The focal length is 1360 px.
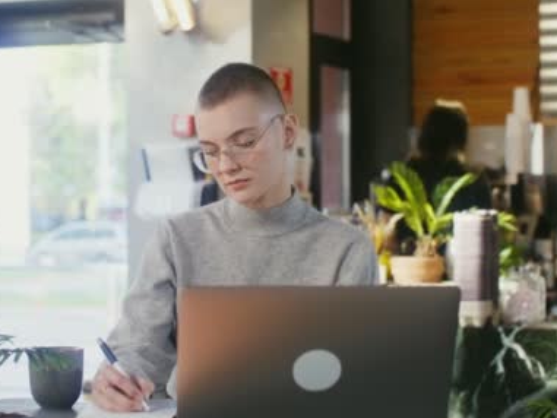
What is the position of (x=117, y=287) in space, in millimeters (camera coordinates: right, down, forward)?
(-822, 400, 6903)

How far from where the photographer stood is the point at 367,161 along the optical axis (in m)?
7.04

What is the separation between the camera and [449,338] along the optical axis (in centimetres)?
188

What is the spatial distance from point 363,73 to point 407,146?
0.44 meters

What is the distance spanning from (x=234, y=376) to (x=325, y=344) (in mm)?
136

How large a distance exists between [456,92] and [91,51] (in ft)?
6.52

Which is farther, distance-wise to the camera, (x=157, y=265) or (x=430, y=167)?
(x=430, y=167)

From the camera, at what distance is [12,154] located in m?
6.96

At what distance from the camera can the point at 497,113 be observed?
728cm

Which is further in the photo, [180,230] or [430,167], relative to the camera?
[430,167]

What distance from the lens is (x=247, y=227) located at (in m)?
2.65

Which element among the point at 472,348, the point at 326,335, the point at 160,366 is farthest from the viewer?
the point at 472,348

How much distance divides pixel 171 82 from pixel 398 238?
1.36 metres

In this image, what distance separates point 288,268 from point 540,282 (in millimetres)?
1952

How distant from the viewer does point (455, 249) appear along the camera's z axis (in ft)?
14.0

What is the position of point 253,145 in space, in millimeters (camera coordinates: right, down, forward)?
(-46, -117, 2500)

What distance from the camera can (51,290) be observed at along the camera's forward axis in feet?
23.5

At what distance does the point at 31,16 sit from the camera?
6654 mm

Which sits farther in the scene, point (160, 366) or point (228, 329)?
point (160, 366)

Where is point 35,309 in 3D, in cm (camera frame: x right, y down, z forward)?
(-132, 54, 732)

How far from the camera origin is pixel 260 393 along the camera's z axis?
1.88 metres

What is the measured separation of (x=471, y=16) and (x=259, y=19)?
1682mm

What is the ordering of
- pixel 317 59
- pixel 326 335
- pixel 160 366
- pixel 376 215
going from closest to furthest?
pixel 326 335 → pixel 160 366 → pixel 376 215 → pixel 317 59
